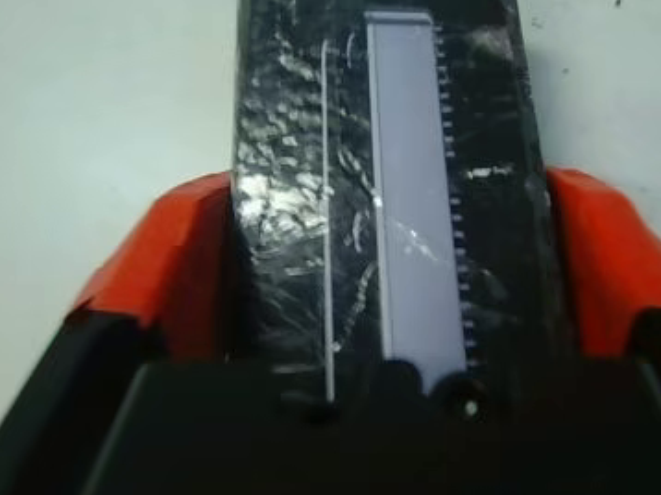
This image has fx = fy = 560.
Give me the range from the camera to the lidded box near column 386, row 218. 10.2 cm
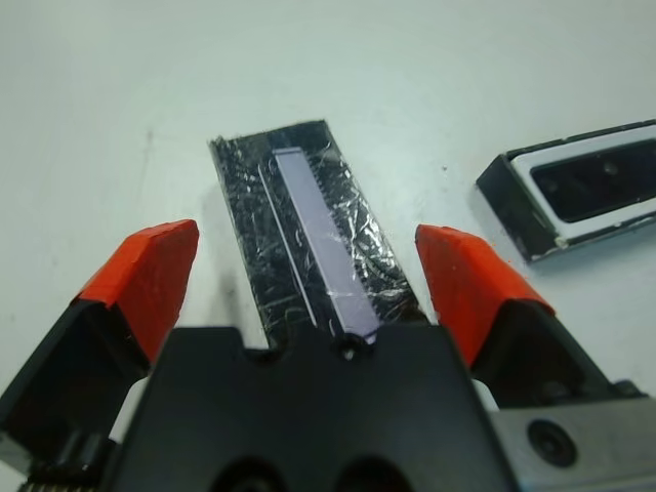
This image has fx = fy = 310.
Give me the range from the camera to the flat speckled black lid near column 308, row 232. 12.5 cm
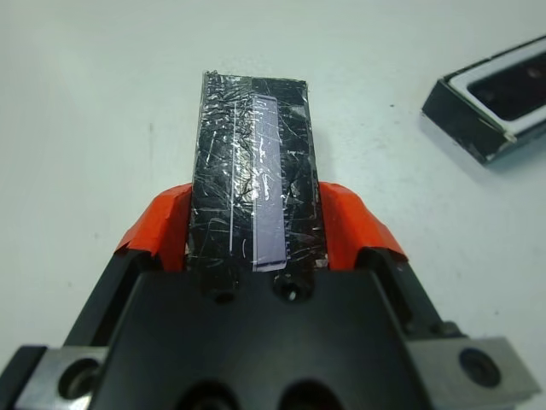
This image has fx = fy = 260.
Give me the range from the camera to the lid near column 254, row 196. 11.2 cm
